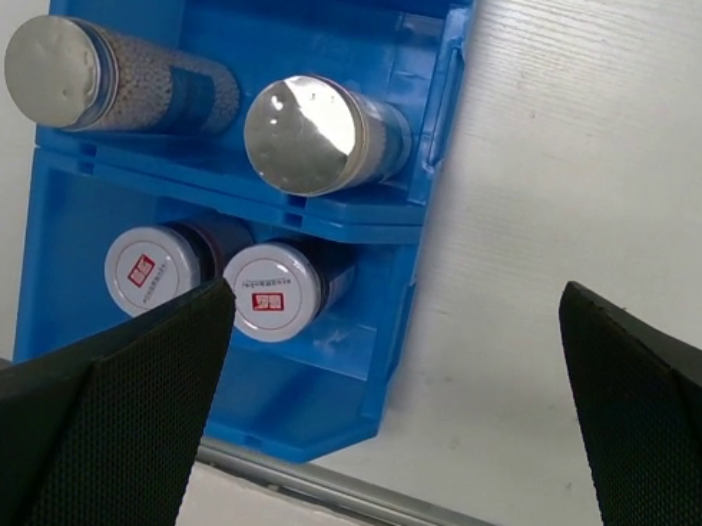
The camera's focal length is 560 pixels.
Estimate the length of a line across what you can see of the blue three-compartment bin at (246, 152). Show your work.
True span ~ 24.5 cm
Edges: (38, 131), (437, 173)
Apparent span = sqrt((437 - 38)**2 + (173 - 131)**2) = 401 px
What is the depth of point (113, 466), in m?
0.091
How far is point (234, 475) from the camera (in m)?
0.478
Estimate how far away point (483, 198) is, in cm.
41.0
